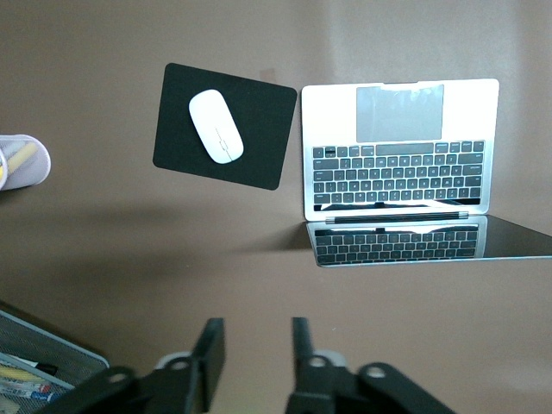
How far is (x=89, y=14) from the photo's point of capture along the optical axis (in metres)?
0.495

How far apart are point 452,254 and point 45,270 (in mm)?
632

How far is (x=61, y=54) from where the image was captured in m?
0.505

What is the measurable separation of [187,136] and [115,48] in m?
0.168

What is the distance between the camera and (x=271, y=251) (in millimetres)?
565

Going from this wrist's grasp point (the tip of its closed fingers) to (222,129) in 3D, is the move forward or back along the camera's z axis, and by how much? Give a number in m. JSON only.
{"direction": "forward", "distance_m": 0.341}

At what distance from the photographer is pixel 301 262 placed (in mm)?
569

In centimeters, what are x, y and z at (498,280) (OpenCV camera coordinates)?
(38.2, 12.2, 57.6)

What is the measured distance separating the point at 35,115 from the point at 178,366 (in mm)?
574

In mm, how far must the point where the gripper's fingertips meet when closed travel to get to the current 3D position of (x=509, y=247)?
351

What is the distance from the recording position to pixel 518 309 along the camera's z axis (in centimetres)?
58.7

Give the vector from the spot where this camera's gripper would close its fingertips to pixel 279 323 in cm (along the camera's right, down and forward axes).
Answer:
(1.2, 13.7, 42.7)

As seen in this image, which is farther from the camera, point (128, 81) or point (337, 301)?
point (337, 301)

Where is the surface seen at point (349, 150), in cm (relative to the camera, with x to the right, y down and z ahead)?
(11.2, -9.5, 52.8)

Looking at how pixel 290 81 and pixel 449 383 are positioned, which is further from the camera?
pixel 449 383

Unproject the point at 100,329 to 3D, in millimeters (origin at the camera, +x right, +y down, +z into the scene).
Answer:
(-319, 212, 593)

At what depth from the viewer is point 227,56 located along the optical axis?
1.660ft

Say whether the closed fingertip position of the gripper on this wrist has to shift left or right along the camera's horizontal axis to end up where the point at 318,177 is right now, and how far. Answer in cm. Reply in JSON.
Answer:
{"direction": "right", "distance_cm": 7.4}

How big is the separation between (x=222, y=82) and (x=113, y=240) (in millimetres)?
318

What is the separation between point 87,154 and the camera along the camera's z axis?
0.534 metres

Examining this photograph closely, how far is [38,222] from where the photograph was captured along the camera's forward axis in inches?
21.89

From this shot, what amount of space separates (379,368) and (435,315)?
21.88 inches

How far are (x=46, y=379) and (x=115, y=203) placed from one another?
308 mm

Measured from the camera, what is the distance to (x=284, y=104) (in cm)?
51.8
